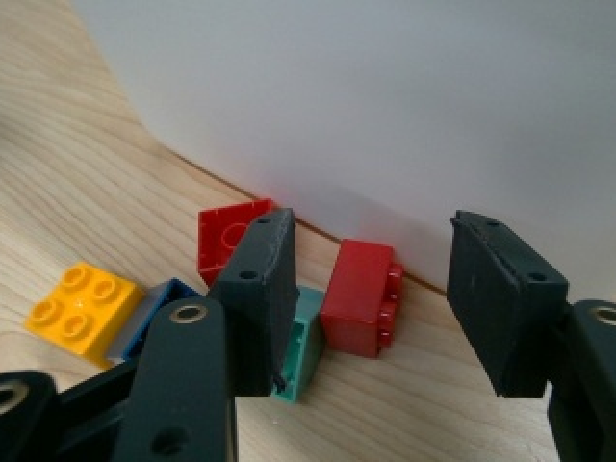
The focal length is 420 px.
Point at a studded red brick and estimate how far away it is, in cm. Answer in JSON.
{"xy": [362, 295], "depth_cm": 14.0}
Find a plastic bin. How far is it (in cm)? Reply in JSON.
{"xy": [434, 106], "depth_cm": 9.7}
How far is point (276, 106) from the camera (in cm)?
13.3
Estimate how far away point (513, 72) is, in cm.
8.1
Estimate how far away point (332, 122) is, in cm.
12.3
